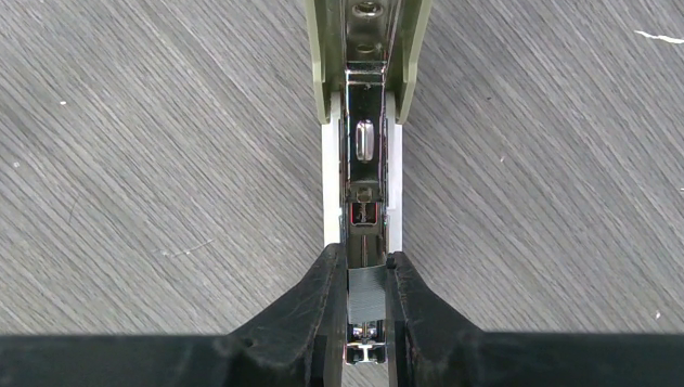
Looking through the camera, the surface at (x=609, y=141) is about 182 millimetres away.
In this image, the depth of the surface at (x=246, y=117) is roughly 184 millimetres.
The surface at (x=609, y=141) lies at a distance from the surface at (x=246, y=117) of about 145 millimetres.
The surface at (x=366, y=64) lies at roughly 141 millimetres from the camera.
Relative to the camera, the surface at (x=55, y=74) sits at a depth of 184 millimetres.
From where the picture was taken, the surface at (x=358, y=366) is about 193 millimetres away.
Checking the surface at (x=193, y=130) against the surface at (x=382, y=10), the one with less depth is the surface at (x=382, y=10).
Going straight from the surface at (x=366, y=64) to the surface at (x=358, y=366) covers 123 millimetres.
